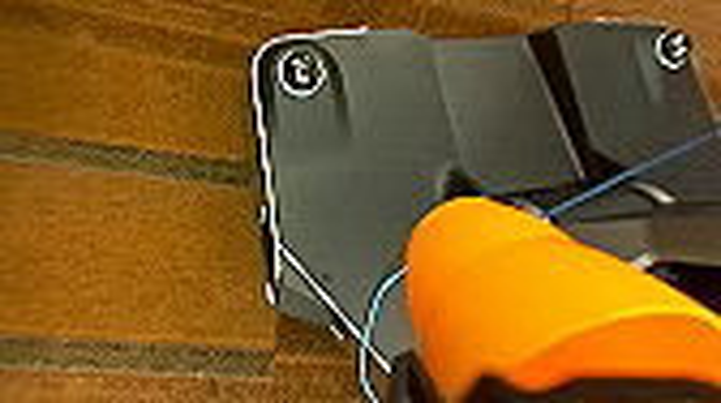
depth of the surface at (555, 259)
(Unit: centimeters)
around 12.5 cm
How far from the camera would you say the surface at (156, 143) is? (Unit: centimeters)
around 66.5 cm
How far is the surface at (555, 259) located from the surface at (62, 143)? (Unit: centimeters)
around 76.2 cm
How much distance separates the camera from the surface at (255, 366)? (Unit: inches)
around 26.3 in
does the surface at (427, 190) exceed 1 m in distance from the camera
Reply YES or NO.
NO
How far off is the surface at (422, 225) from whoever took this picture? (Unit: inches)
around 7.7 in
